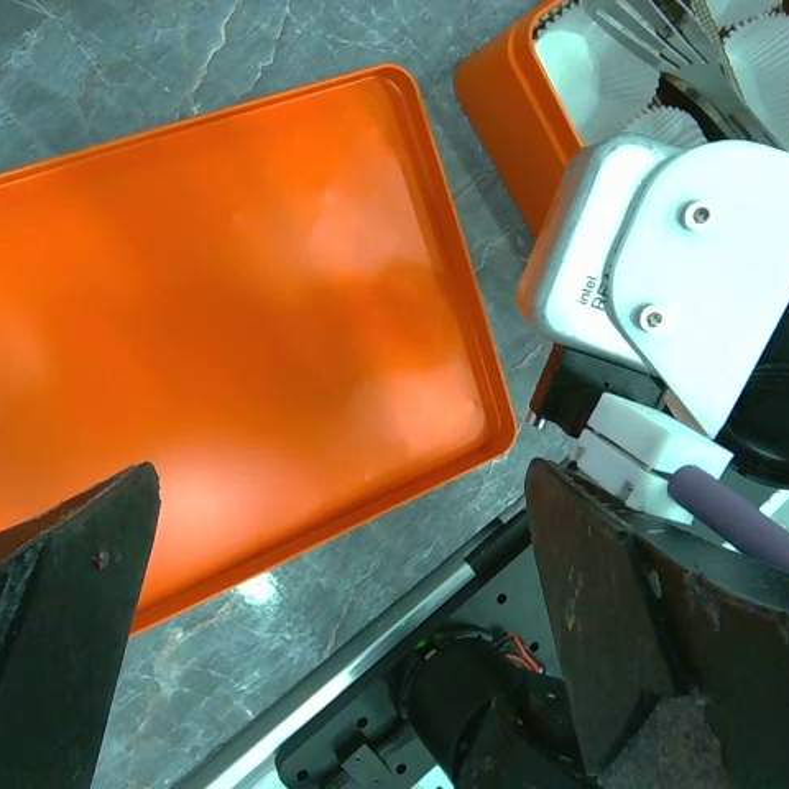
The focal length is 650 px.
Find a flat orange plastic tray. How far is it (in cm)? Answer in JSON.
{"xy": [140, 313], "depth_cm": 28.6}
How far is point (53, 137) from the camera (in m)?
0.267
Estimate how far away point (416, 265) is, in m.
0.325
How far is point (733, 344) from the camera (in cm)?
12.0
